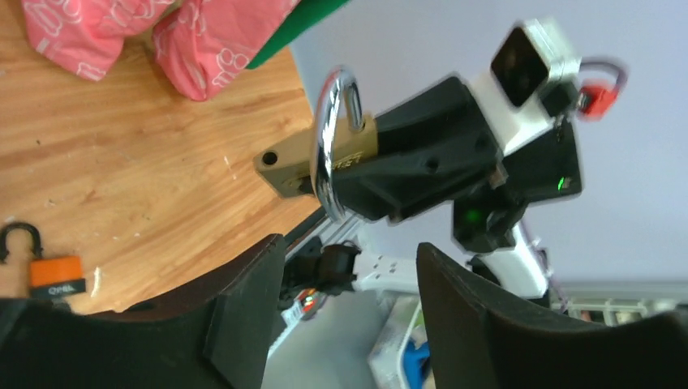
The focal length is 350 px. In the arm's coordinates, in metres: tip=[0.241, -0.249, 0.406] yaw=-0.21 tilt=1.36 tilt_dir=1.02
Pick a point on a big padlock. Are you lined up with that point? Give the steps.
Big padlock: pixel (56, 273)
Where the gripper would land if lowered straight down: (30, 272)
Offset right in the picture ≈ 0.018 m
Offset up in the picture ≈ 0.001 m
Picture right, in the arm's axes = (cos(yaw), sin(yaw)) = (cos(-0.21), sin(-0.21)) = (0.978, -0.208)
Picture up, in the arm's axes = (-sin(yaw), cos(yaw)) = (0.208, 0.978)
Move = offset right × picture right + offset up × picture up = 0.018 × (0.978, -0.208) + 0.001 × (0.208, 0.978) = (0.018, -0.003) m
New position = tip + move = (0.241, -0.249) + (0.018, -0.003) = (0.259, -0.252) m
Length of the move = √(0.018² + (-0.003)²) = 0.018 m
Lined up (within 0.02 m)? 0.018 < 0.02, so yes
